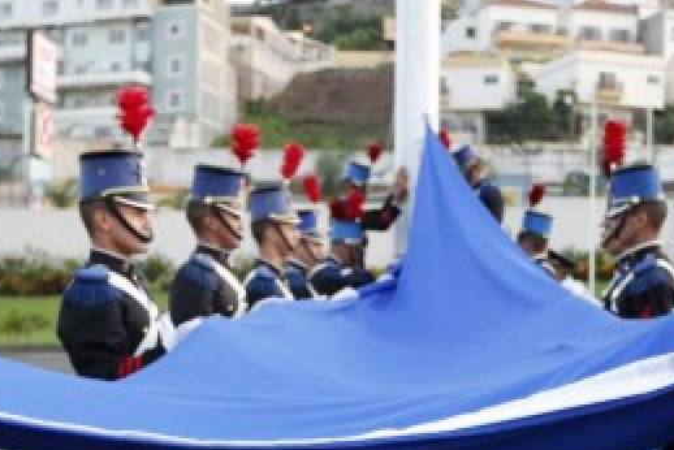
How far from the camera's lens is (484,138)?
76536mm

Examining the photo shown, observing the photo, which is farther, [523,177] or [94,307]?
[523,177]

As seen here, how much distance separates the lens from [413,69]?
41.1 ft

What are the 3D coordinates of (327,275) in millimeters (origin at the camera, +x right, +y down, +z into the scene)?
(-86, 447, 12083)

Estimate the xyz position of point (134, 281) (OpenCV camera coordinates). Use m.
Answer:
(-0.82, 0.23, 5.49)

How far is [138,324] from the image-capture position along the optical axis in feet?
17.4

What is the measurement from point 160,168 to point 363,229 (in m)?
58.3

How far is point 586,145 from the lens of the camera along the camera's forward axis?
71708mm

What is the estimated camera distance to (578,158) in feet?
221

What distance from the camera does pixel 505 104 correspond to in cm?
7766

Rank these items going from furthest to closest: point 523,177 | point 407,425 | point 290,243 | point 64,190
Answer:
point 523,177
point 64,190
point 290,243
point 407,425

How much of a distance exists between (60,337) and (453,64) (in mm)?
74108

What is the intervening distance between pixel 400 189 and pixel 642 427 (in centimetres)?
743

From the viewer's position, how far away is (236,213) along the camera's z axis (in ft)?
22.7

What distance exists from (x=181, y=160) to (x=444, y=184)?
63255 mm

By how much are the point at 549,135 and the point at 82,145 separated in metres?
25.6

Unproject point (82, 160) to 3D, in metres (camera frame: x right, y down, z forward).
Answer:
(-1.05, -0.26, 5.63)

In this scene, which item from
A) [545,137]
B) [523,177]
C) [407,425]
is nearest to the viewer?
[407,425]

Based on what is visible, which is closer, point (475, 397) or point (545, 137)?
point (475, 397)

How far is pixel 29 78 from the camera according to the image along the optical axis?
127 feet

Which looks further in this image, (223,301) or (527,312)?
(223,301)

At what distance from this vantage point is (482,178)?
9.96 metres

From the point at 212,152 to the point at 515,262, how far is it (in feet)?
204
